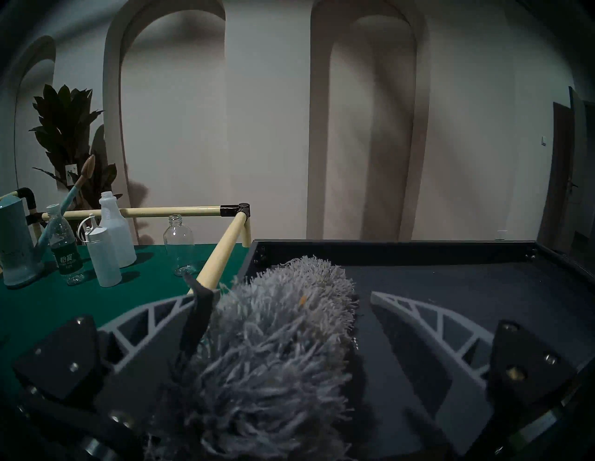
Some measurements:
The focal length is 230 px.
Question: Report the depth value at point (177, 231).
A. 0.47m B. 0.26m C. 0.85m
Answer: A. 0.47m

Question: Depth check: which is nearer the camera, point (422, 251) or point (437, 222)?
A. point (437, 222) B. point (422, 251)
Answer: B. point (422, 251)

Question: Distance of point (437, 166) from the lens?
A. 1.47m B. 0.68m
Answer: A. 1.47m

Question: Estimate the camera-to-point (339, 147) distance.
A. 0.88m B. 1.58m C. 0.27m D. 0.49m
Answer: B. 1.58m

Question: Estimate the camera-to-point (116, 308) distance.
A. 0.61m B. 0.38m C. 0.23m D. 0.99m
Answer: B. 0.38m

